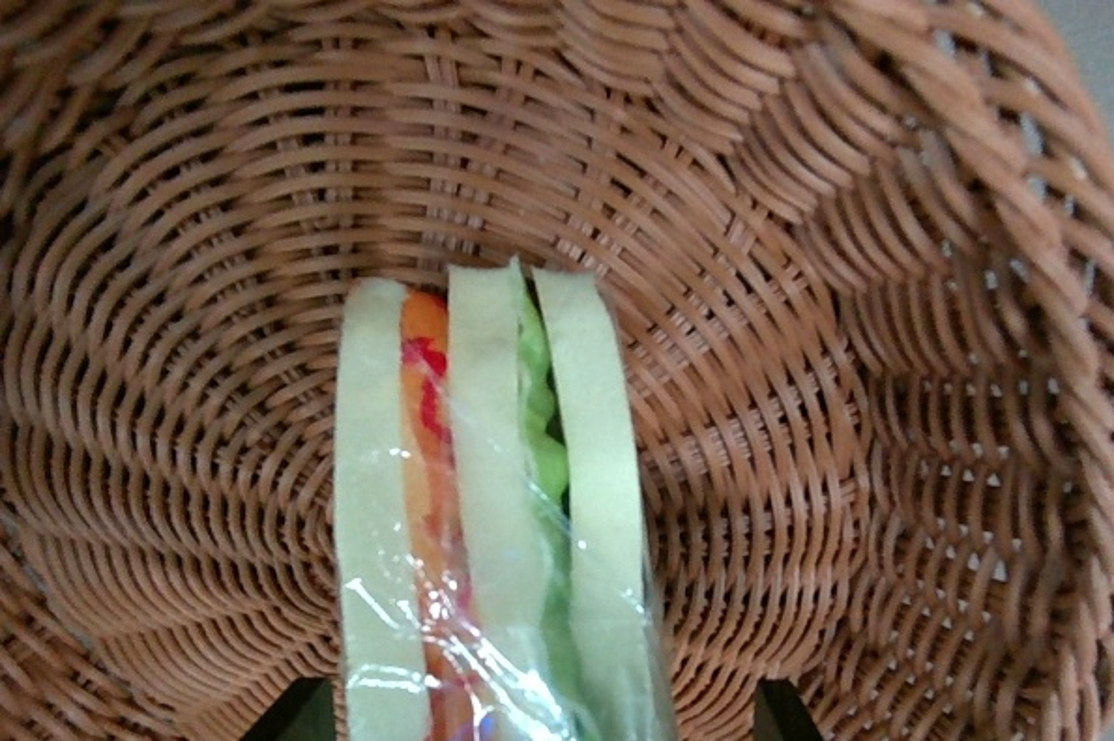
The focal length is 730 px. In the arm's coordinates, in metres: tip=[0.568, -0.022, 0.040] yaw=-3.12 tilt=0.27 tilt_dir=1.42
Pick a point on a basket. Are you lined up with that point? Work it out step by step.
Basket: pixel (847, 214)
Spot straight below the gripper: (560, 621)
Error right in the image ≈ 0.056 m
Error up in the image ≈ 0.102 m
Image right, in the arm's axes = (cos(yaw), sin(yaw)) = (cos(-3.12), sin(-3.12)) = (-1.000, -0.022)
Image up, in the arm's axes = (-sin(yaw), cos(yaw)) = (0.022, -1.000)
Move = error right × image right + error up × image up = 0.056 × (-1.000, -0.022) + 0.102 × (0.022, -1.000) = (-0.054, -0.103) m
Target = tip + move = (0.568, -0.022) + (-0.054, -0.103) = (0.514, -0.125) m
Length of the move = √((-0.054)² + (-0.103)²) = 0.116 m
Lined up (within 0.02 m)? 0.116 ≥ 0.02, so no
